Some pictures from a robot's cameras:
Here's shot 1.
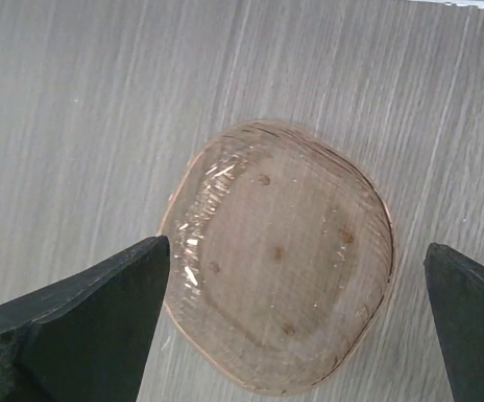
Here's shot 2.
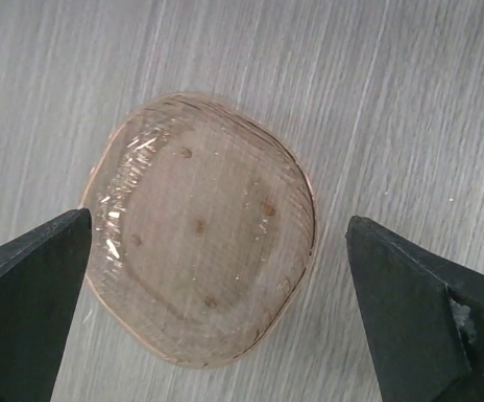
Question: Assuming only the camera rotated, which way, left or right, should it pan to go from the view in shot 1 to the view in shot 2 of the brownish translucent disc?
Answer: Right.

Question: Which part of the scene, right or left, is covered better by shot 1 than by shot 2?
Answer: Left.

